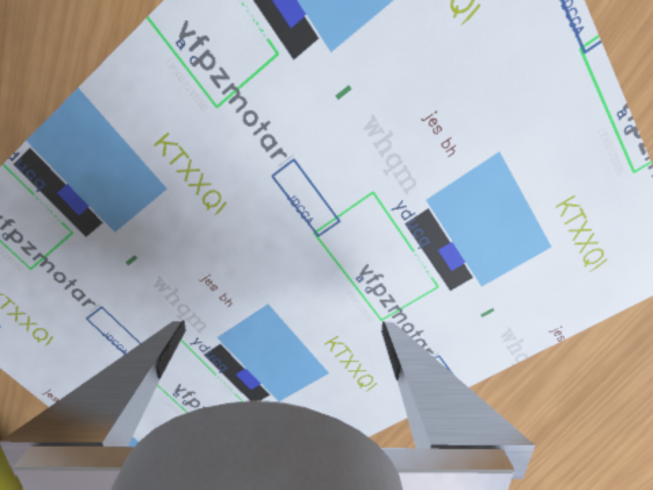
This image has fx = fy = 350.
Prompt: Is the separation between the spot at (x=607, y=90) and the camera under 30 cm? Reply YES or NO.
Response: YES

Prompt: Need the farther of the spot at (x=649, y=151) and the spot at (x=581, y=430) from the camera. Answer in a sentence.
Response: The spot at (x=581, y=430), it's more distant.

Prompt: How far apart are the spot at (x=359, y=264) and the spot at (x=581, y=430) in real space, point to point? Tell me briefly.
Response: Roughly 15.2 cm in a straight line.

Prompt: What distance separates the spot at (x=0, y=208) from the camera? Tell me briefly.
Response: 14.3 cm.

